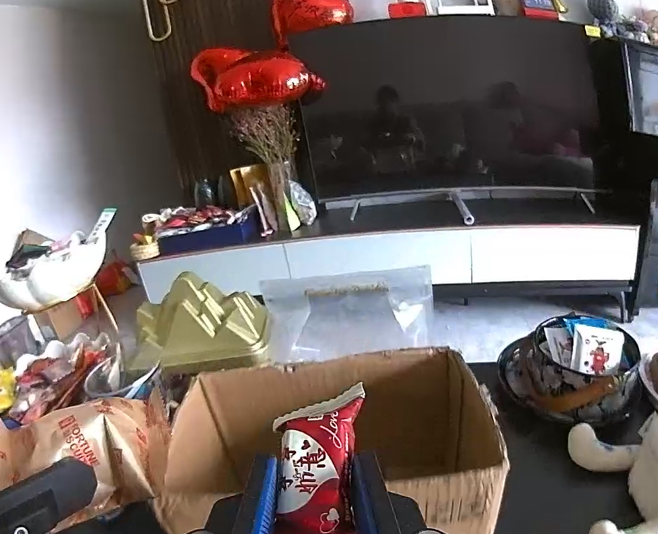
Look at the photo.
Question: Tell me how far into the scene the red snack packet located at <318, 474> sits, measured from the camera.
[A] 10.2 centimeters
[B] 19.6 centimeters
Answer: [A]

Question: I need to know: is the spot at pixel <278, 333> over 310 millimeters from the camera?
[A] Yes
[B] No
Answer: [A]

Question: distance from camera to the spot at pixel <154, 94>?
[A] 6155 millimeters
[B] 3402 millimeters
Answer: [B]

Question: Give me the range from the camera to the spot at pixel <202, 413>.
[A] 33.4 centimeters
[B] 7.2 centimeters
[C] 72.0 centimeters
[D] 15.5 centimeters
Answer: [A]

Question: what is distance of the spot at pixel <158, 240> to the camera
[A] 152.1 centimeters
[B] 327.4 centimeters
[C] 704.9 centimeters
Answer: [A]

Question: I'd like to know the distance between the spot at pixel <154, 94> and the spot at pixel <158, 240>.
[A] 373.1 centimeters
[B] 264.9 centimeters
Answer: [B]

